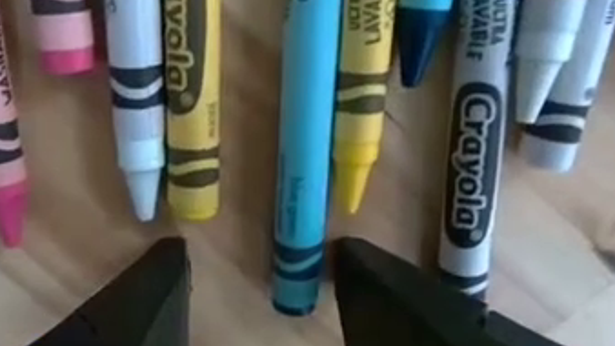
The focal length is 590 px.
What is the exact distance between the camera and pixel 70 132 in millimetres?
94

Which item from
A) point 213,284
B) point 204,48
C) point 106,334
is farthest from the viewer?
point 213,284

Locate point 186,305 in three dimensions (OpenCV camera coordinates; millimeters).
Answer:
(-19, 21, 90)

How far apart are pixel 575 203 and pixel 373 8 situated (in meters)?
0.056

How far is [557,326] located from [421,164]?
4.8 cm

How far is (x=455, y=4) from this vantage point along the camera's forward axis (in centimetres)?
10.0

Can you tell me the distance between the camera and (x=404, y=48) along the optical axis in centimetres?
9.6

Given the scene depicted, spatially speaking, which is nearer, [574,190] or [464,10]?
[464,10]

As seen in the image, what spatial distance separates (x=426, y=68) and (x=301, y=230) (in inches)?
1.36

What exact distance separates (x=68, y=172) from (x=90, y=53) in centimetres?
2.2

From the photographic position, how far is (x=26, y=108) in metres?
0.091

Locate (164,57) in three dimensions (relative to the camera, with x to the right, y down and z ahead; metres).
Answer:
(-0.023, -0.018, 0.090)

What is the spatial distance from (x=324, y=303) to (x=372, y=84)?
45mm

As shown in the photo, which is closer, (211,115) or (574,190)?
(211,115)

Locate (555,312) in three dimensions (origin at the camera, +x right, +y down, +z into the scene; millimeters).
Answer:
(49, 28, 127)

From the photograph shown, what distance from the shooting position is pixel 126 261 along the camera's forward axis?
10.6 centimetres

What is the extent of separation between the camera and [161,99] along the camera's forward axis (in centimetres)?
9.2

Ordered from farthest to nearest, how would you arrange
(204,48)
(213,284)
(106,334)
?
(213,284) > (204,48) > (106,334)

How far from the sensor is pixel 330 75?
95 millimetres

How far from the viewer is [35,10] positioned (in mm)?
82

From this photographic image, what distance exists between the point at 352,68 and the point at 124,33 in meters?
0.036

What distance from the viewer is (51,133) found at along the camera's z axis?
93 mm
